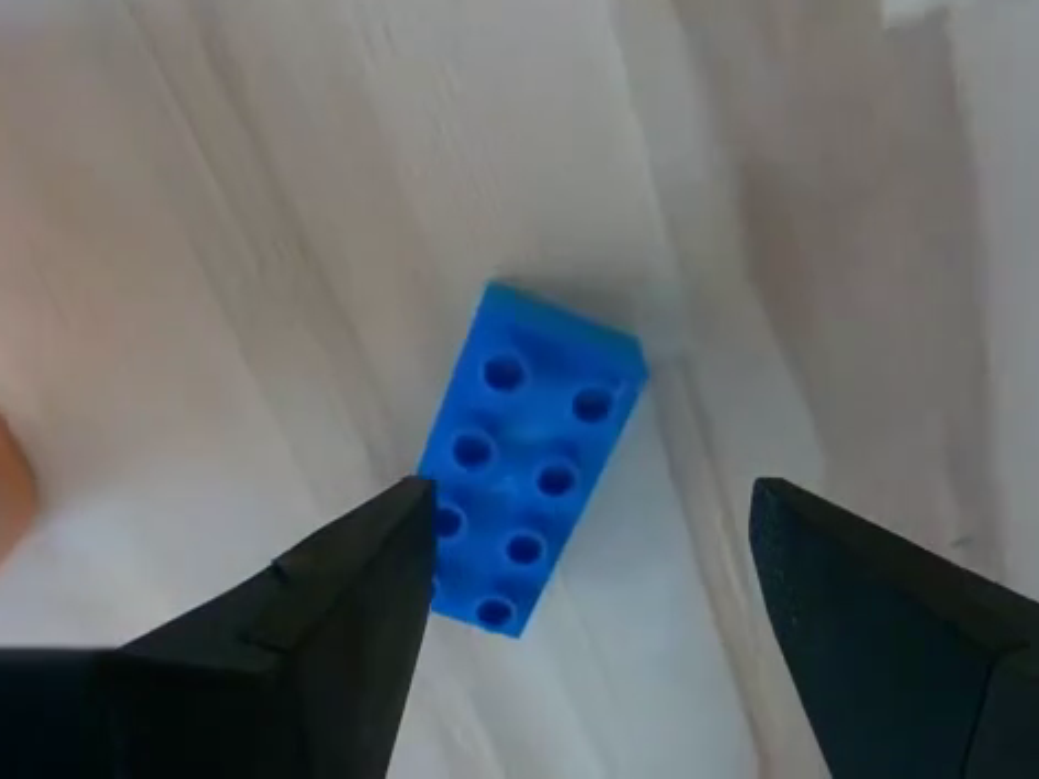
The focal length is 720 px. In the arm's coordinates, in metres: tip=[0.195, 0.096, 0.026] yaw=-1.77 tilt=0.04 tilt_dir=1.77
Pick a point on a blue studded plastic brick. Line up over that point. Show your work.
Blue studded plastic brick: pixel (549, 370)
Spot straight below the gripper: (601, 434)
Error right in the picture ≈ -0.011 m
Error up in the picture ≈ 0.012 m
Picture right, in the arm's axes = (cos(yaw), sin(yaw)) = (cos(-1.77), sin(-1.77)) = (-0.198, -0.980)
Picture up, in the arm's axes = (-sin(yaw), cos(yaw)) = (0.980, -0.198)
Move = error right · picture right + error up · picture up = -0.011 · (-0.198, -0.980) + 0.012 · (0.980, -0.198) = (0.014, 0.008) m
Goal = tip + move = (0.195, 0.096) + (0.014, 0.008) = (0.209, 0.104) m
Length of the move = √(0.014² + 0.008²) = 0.016 m
Already lined up (within 0.02 m)? 0.016 < 0.02, so yes
